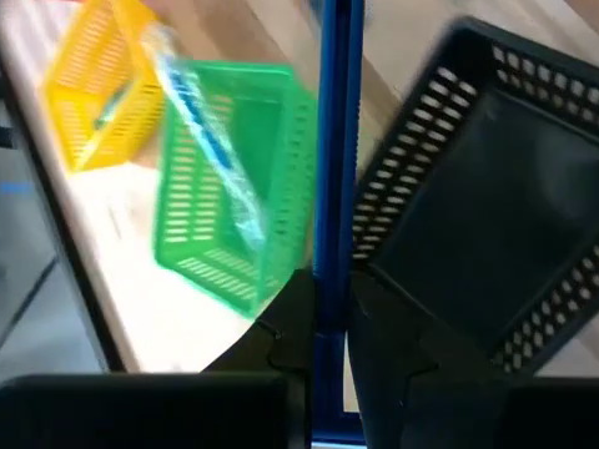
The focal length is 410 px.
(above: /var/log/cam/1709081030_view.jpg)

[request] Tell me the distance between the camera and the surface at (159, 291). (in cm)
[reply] Somewhere near 39.9 cm.
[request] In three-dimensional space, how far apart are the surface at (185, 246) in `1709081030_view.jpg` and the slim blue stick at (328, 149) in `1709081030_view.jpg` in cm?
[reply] Roughly 24.7 cm.
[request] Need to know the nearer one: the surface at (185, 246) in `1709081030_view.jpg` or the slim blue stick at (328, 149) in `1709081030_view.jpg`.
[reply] The slim blue stick at (328, 149) in `1709081030_view.jpg` sits closer.
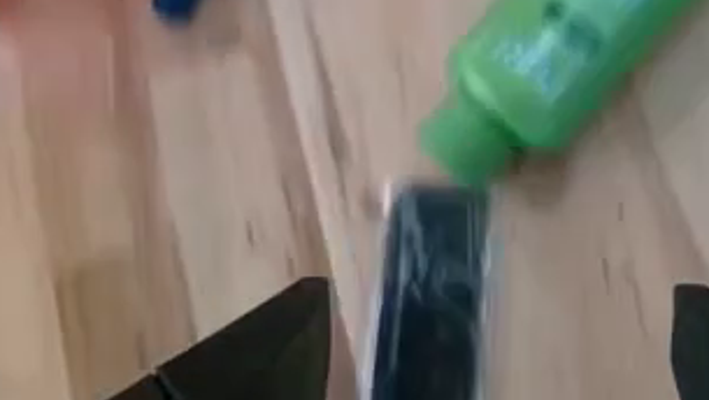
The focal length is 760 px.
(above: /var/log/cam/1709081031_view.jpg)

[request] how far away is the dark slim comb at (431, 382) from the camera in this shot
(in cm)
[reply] The dark slim comb at (431, 382) sits about 19.6 cm away.
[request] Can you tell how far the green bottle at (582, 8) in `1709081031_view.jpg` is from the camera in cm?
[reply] Roughly 17.3 cm from the viewpoint.
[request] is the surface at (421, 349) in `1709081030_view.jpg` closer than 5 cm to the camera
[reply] no
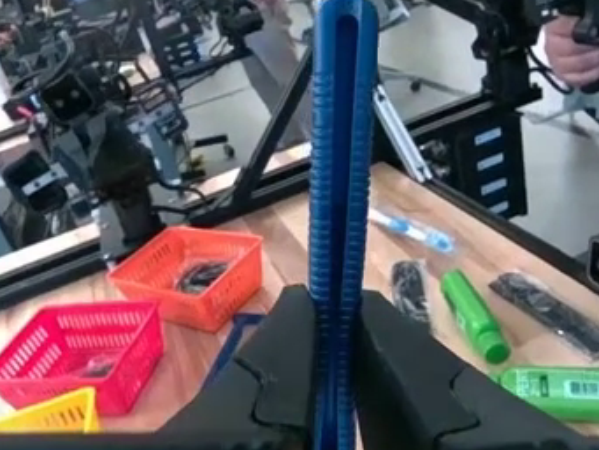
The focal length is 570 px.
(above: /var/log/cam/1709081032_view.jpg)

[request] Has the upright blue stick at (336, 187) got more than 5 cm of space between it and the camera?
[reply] yes
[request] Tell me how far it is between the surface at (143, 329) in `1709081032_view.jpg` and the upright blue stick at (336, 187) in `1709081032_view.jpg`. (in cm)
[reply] Approximately 48.8 cm.
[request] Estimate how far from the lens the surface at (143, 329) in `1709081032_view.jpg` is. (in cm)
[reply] Close to 54.0 cm.
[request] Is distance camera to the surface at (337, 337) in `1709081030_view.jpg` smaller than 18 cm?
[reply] yes
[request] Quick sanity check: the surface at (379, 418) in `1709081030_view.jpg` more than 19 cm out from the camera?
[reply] no
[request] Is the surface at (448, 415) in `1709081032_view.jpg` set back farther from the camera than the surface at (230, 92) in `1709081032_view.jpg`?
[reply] no
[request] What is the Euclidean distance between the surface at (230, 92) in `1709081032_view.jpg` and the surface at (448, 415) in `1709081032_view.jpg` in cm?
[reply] Close to 433.9 cm.
